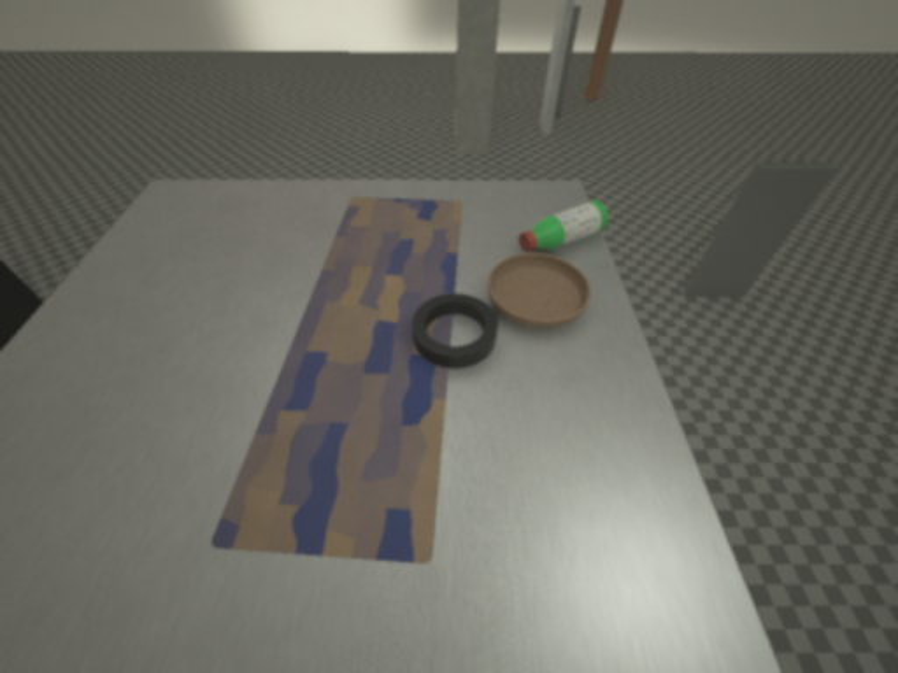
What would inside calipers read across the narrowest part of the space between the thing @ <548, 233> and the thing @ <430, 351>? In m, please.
0.137
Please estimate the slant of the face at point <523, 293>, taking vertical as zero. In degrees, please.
90
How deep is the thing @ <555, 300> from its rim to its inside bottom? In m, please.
0.018
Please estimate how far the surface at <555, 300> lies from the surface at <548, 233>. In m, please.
0.114
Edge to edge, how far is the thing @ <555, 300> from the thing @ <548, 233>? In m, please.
0.010
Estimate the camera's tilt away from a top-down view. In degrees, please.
41
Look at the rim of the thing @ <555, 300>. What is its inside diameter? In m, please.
0.133
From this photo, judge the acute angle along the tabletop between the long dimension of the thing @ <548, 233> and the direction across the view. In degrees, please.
30
